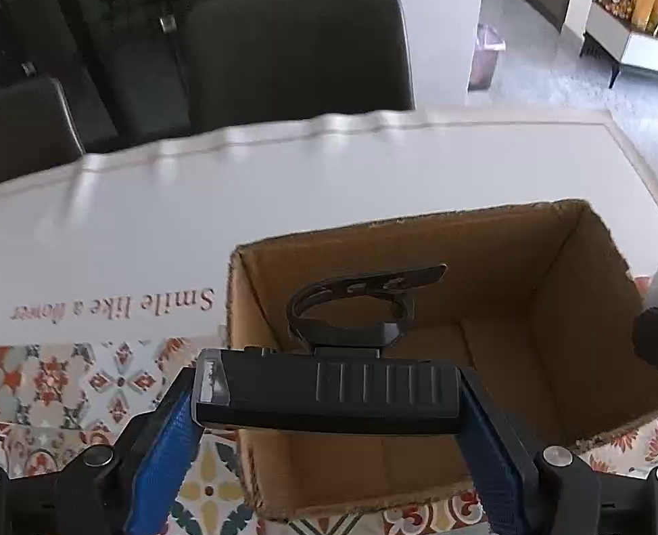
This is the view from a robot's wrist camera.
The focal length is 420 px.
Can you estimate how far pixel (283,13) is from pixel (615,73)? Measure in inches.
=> 82.6 inches
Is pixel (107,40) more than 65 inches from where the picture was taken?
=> no
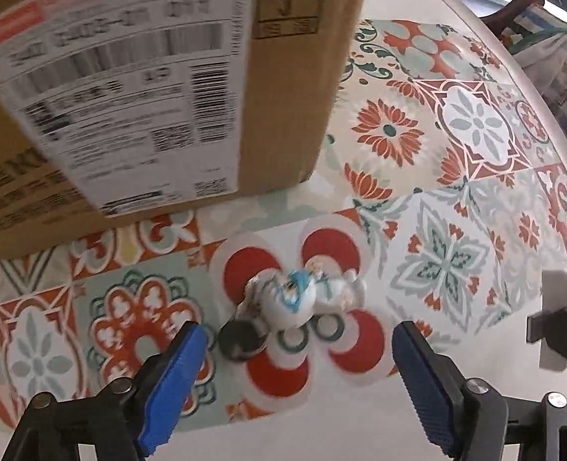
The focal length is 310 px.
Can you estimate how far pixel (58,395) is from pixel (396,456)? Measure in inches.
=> 8.3 inches
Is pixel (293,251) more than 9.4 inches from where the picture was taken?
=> no
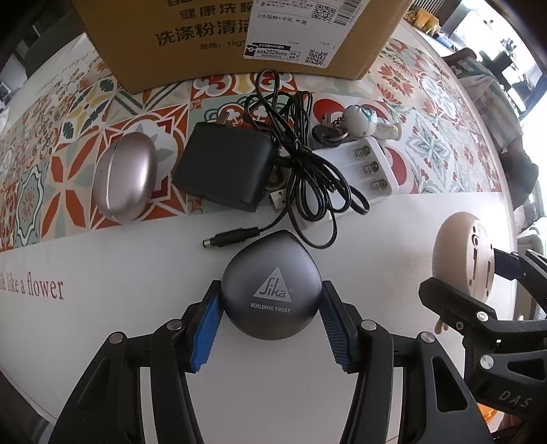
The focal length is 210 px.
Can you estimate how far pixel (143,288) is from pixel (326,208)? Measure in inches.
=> 4.9 inches
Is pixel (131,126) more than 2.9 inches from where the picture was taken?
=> yes
